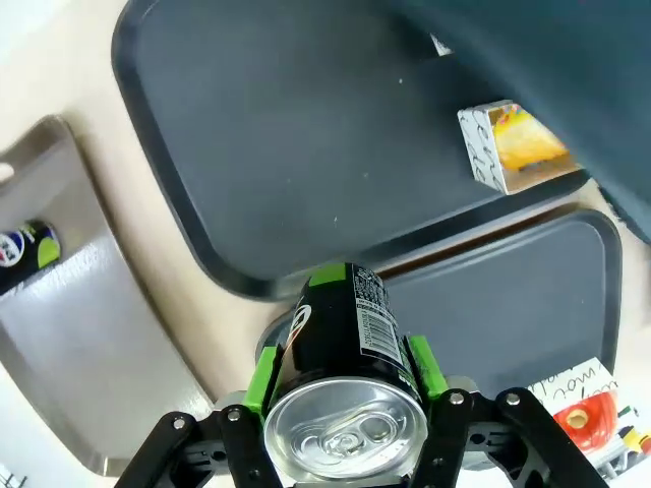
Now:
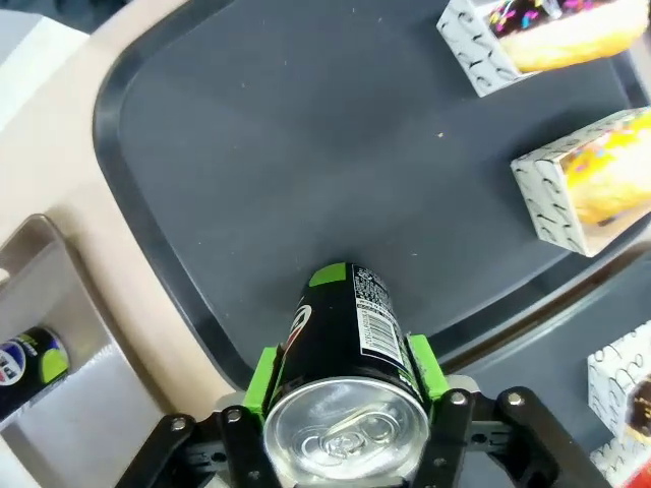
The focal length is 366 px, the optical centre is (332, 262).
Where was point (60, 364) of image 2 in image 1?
[53, 252]
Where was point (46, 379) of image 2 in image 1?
[39, 265]
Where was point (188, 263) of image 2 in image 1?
[180, 164]
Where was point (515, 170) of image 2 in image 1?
[460, 118]
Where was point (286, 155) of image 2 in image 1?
[272, 83]
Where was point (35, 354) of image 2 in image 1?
[32, 241]
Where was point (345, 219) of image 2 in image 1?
[314, 139]
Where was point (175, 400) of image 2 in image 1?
[153, 285]
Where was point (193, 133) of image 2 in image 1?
[198, 58]
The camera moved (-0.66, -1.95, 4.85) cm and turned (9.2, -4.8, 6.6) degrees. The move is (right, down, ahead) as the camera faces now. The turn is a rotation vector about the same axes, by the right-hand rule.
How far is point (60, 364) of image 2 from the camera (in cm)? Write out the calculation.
In image 1: (53, 252)
Lens distortion: too large to triangulate
Depth: about 22.6 cm
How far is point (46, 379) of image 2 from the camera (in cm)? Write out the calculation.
In image 1: (39, 265)
Lens distortion: too large to triangulate
Depth: about 20.6 cm
